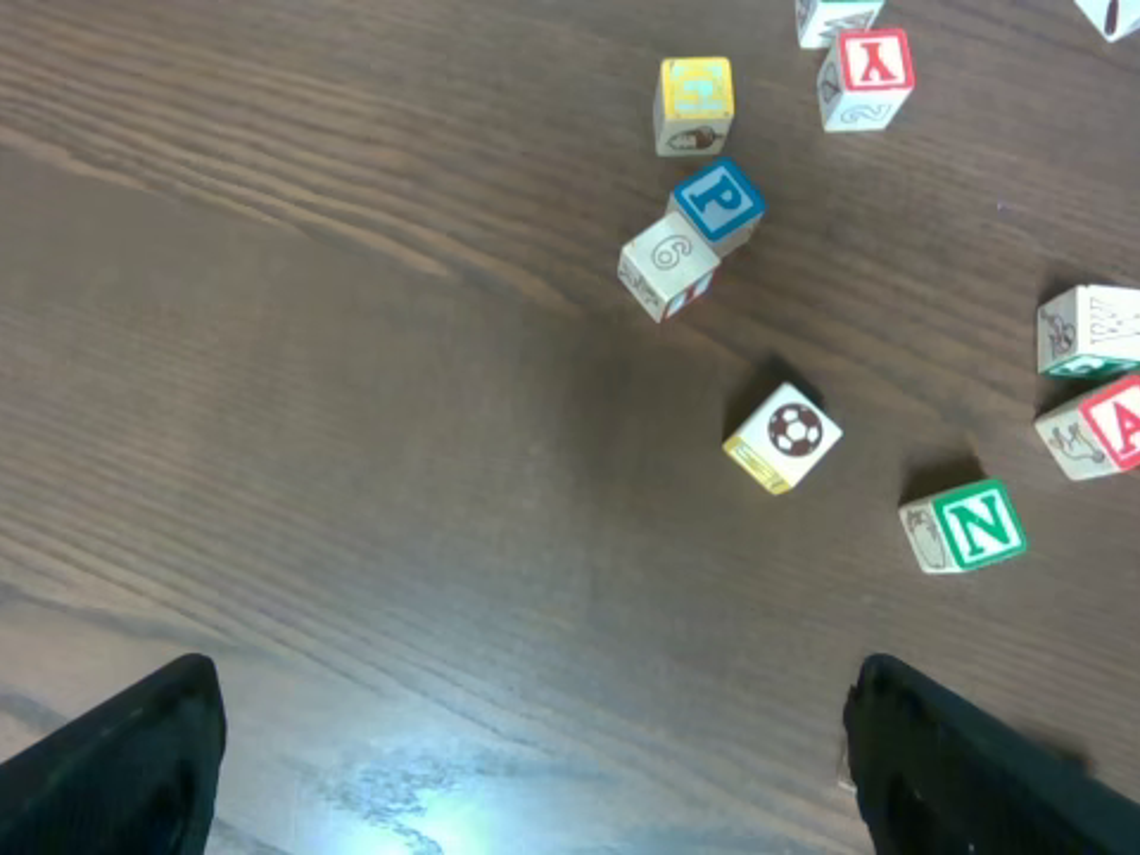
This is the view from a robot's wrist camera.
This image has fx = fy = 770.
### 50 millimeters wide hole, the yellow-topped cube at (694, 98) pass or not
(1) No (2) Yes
2

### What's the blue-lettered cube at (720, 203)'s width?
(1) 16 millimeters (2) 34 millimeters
2

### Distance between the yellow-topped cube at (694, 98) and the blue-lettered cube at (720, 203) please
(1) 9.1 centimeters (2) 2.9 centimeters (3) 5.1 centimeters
3

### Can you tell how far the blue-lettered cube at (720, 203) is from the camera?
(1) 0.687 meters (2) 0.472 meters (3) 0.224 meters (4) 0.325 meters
4

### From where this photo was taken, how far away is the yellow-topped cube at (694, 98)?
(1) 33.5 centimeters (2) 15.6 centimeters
1

